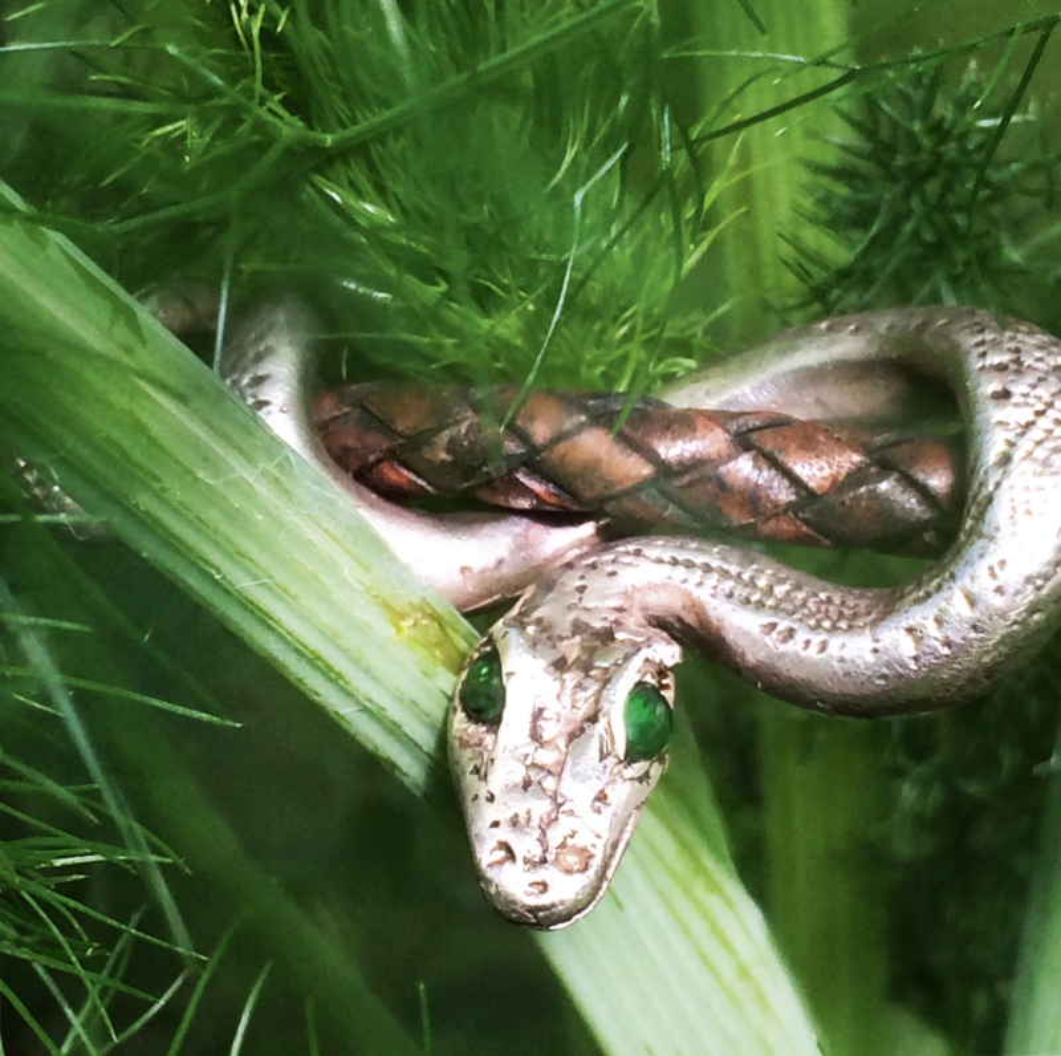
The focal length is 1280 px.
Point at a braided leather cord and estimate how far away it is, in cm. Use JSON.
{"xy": [647, 463], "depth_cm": 5.3}
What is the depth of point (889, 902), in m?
0.071
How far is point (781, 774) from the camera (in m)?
0.070
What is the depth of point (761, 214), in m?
0.071
